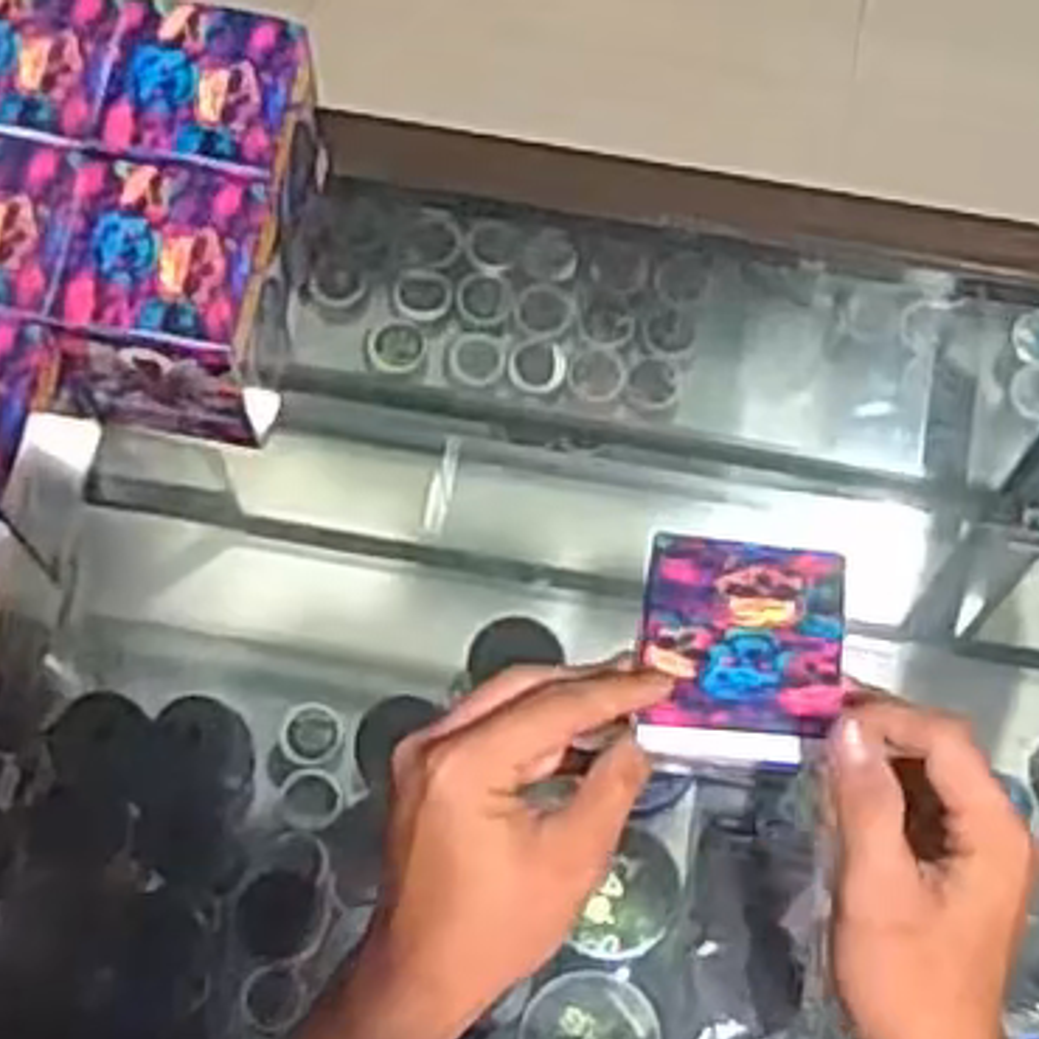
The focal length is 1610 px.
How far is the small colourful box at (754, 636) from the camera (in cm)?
57.0
